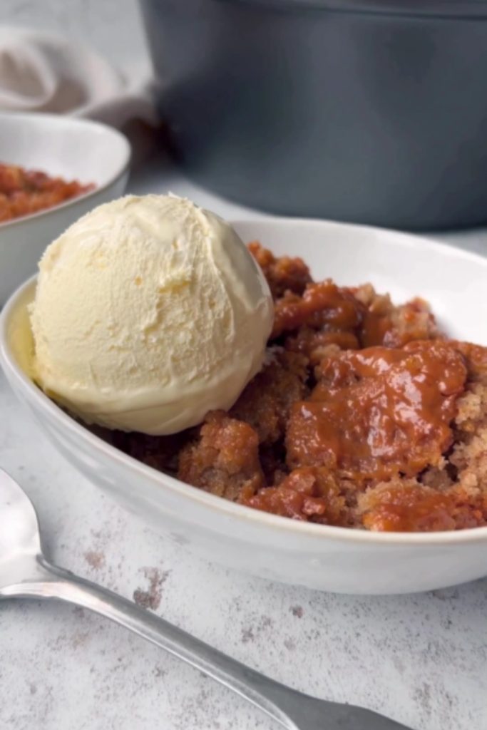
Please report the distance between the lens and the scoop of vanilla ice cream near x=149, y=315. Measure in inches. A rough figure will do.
The camera is 10 inches from the scoop of vanilla ice cream near x=149, y=315.
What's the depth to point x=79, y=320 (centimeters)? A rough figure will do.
Roughly 27 centimeters.
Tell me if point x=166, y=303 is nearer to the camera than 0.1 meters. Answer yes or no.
no
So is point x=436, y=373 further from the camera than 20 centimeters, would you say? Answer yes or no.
yes
